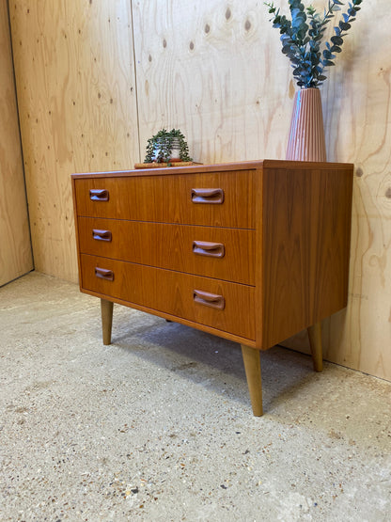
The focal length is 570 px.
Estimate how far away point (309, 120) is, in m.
1.741
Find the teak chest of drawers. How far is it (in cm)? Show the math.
Pixel: (221, 248)
Edge pixels: (76, 233), (347, 261)
Size in the image = √((347 − 76)² + (261 − 233)²) = 272 px
Physical size ≈ 79.7 cm
Distance = focal length × physical size / size in the image = 570 × 79.7 / 272 = 167.0 cm
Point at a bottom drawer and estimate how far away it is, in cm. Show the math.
Pixel: (173, 293)
Edge pixels: (81, 269), (254, 314)
Size in the image = √((254 − 81)² + (314 − 269)²) = 179 px
Physical size ≈ 55.1 cm
Distance = focal length × physical size / size in the image = 570 × 55.1 / 179 = 175.5 cm
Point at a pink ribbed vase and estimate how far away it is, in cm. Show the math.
Pixel: (306, 128)
Edge pixels: (306, 160), (307, 88)
Size in the image = √((307 − 306)² + (160 − 88)²) = 72 px
Physical size ≈ 21.8 cm
Distance = focal length × physical size / size in the image = 570 × 21.8 / 72 = 172.6 cm
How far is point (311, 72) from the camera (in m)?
1.746
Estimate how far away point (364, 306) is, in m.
1.840
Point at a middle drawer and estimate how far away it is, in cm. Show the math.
Pixel: (172, 247)
Edge pixels: (80, 232), (253, 259)
Size in the image = √((253 − 80)² + (259 − 232)²) = 175 px
Physical size ≈ 53.1 cm
Distance = focal length × physical size / size in the image = 570 × 53.1 / 175 = 173.0 cm
